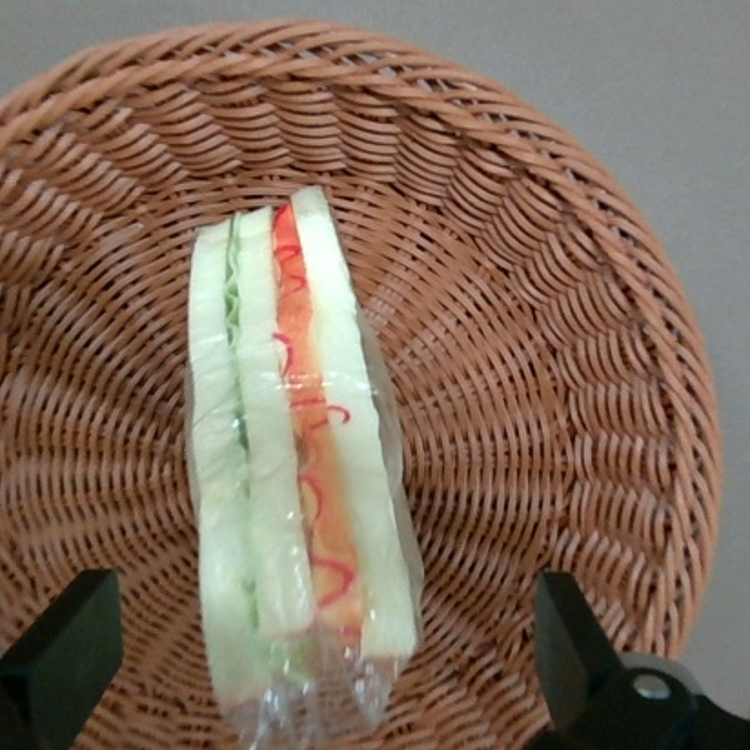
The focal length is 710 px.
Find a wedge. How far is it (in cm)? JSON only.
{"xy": [292, 476], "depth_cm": 16.9}
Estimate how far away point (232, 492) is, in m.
0.169
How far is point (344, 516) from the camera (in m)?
0.166
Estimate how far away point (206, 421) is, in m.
0.181
